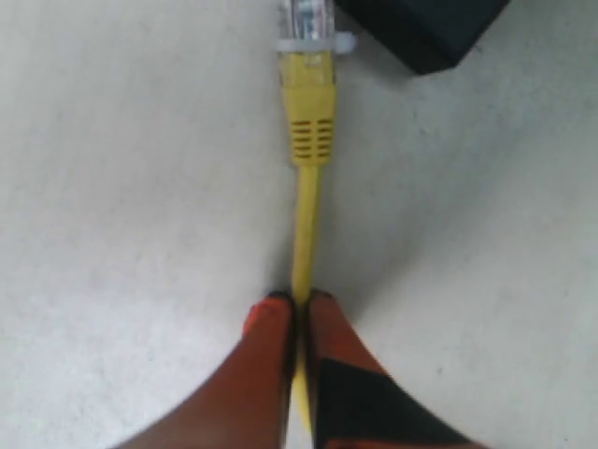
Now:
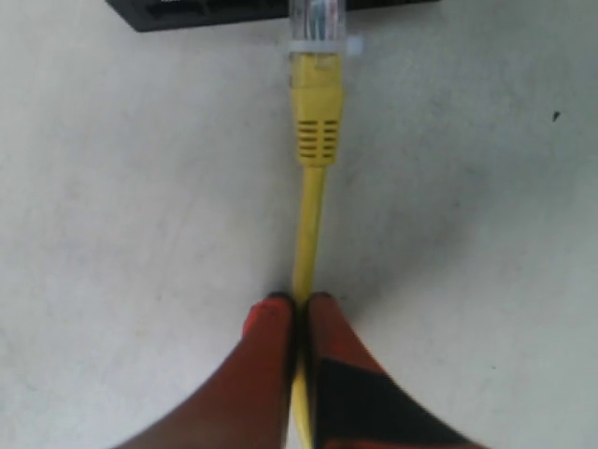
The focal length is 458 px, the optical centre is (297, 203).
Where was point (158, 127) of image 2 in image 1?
[284, 185]
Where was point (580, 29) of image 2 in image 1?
out of view
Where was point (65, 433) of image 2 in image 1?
out of view
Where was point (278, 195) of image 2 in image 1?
[398, 266]
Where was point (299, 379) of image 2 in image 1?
moved
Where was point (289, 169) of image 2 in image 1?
[413, 241]
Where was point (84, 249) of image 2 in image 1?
[193, 301]
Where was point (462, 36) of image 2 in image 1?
out of view
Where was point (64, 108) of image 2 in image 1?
[188, 154]
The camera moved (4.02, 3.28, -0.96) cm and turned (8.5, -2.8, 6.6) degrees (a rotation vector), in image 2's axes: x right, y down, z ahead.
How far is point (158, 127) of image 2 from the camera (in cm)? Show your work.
Same point in image 1: (284, 185)
Lens distortion: small
Corrected for the turn = (284, 185) rotated by (-8.5, 2.8, -6.6) degrees = (308, 253)
Disparity in x = 308 − 158 = 150 px
Pixels from centre = 308 − 297 = 11 px
Depth = (focal length × move right − pixels from centre × move ahead) ÷ disparity = (458 × 4.02 − 11 × (-0.96)) ÷ 150 = (1841.16 − (-10.56)) ÷ 150 = 1851.72 ÷ 150 = 12.3 cm
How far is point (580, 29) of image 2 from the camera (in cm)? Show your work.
Same point in image 1: out of view, so can't triangulate
Estimated depth ≈ 12.7 cm
